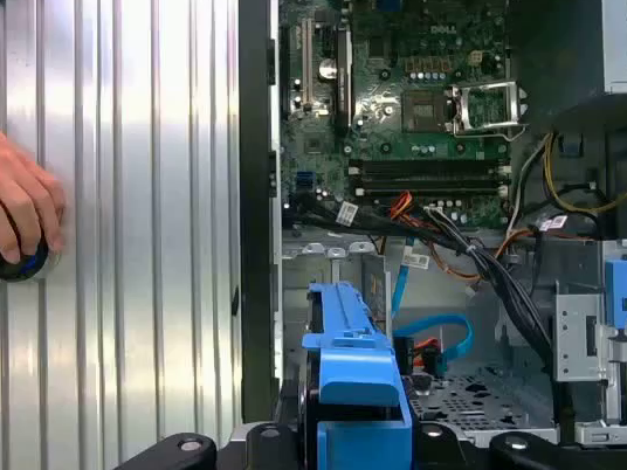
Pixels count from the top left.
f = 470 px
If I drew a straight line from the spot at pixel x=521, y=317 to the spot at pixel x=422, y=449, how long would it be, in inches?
I'd say 11.4in.
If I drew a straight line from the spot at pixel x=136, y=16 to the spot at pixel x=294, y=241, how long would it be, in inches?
I'd say 11.3in.
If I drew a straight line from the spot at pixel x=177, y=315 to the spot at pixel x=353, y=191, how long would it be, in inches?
I'd say 8.7in.
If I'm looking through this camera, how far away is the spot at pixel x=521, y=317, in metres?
Its depth is about 0.362m.
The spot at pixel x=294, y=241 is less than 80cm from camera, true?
yep
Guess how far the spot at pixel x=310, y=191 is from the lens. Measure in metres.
I'd estimate 0.461m.
